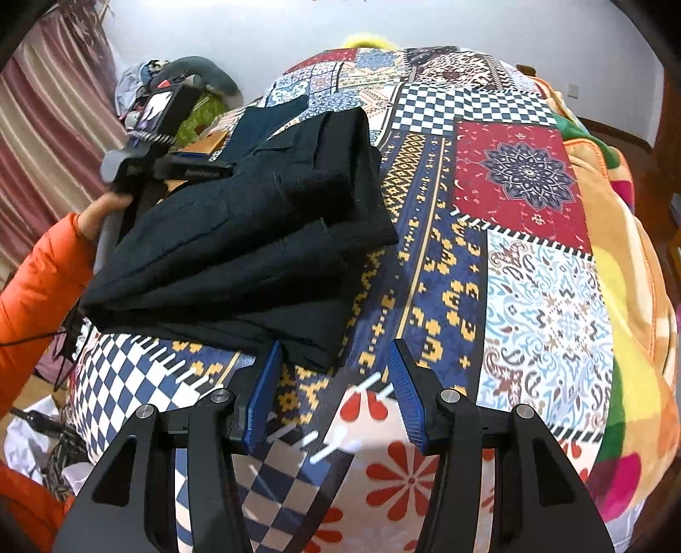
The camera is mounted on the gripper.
What's the depth to the point at 496,270? Tell me briefly. 6.5 inches.
What depth would a depth sensor at the camera report for the point at 410,424? Answer in a sentence. I'd estimate 3.0 inches.
Where in the image do you see the black pants, and how far from the camera (in inches)? Write None for anything that's not in the picture. 255,238, 4.3 inches
